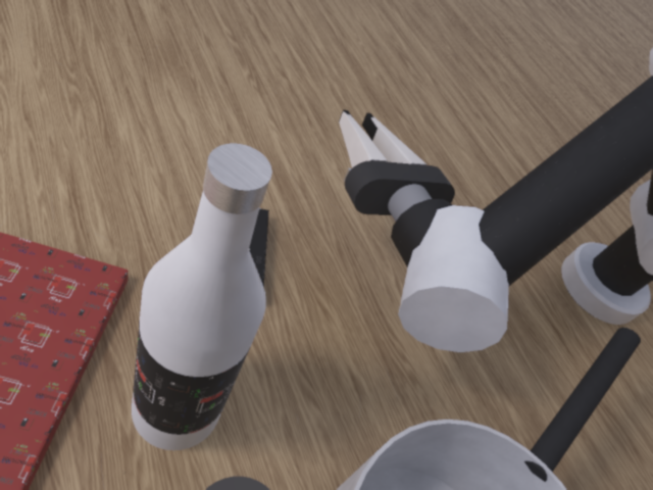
Which is the more distant of the bottle at pixel 202,307 and point 252,253?
point 252,253

What is the depth value of point 77,226? Use inches.
21.8

Which is at a greater distance from the camera, point 183,392 or point 428,366?
point 428,366

Looking at this photo, what's the depth of point 126,457? Use inches.
17.3

depth from camera for point 56,210
Use inches.
22.0

Can you tell how far point 53,330 is from the camera? Use inches.
18.2

Point 183,392 and the bottle at pixel 202,307: distance? Use inches.
3.6

